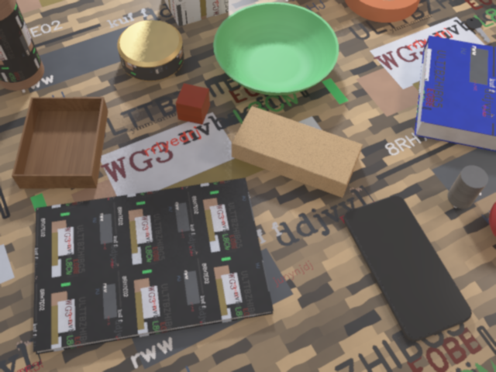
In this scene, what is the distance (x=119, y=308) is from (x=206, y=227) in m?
0.12

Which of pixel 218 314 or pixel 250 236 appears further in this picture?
pixel 250 236

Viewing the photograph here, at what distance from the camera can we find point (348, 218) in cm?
62.1

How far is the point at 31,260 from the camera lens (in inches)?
23.54

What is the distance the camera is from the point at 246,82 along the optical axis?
721mm

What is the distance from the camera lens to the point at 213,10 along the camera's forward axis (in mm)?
791

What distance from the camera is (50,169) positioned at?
655 millimetres

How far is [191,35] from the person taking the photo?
30.71 inches

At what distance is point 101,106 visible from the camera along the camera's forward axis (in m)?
0.68

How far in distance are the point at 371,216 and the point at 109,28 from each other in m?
0.45

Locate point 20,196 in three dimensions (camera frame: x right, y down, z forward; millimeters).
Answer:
(-262, 12, 639)

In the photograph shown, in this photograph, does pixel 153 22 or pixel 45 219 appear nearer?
pixel 45 219

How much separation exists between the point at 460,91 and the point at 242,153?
289 mm

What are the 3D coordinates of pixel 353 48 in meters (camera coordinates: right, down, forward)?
(0.146, -0.192, 0.772)

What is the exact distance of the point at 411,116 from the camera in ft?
2.33

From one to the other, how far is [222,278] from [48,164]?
10.08 inches
